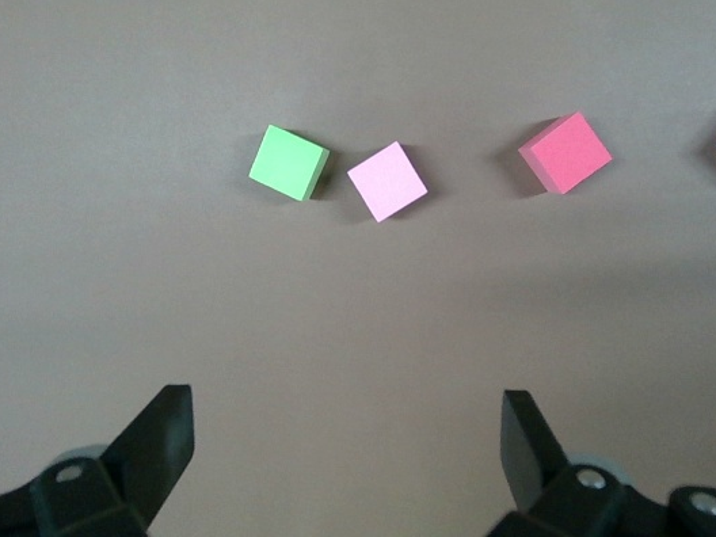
In this image, the pink block at pixel (x=388, y=179) sits on the gripper's right.
From the hand's current position, the red block at pixel (x=567, y=155) is to the right.
Per the wrist feed, pointing the jaws at the pink block at pixel (x=388, y=179) needs a move up.
Projected onto the approach axis, the distance from the fingertips to the pink block at pixel (x=388, y=179) comes to 15 inches.
Only counting the approach direction, the red block at pixel (x=567, y=155) is forward of the fingertip plane by 15 inches.
